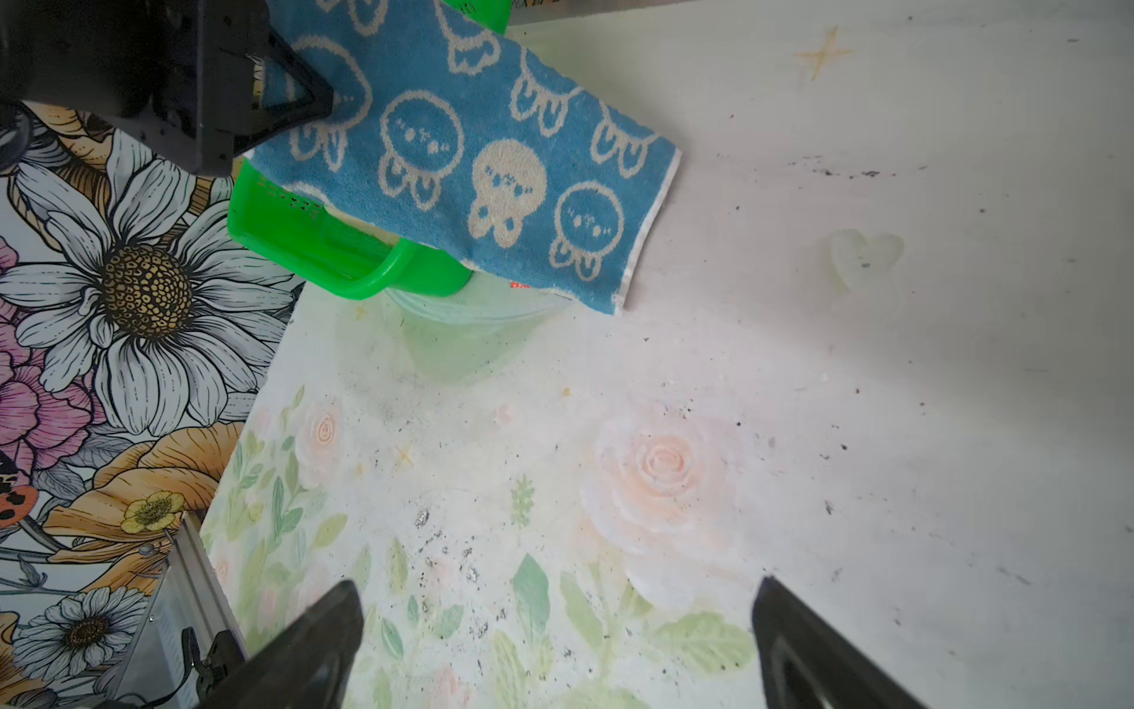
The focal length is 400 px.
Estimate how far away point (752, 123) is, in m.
0.27
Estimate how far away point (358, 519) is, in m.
0.39
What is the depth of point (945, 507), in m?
0.18
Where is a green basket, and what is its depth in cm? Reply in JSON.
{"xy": [277, 223], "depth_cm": 49.6}
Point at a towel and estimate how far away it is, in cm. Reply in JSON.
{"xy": [466, 149], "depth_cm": 25.6}
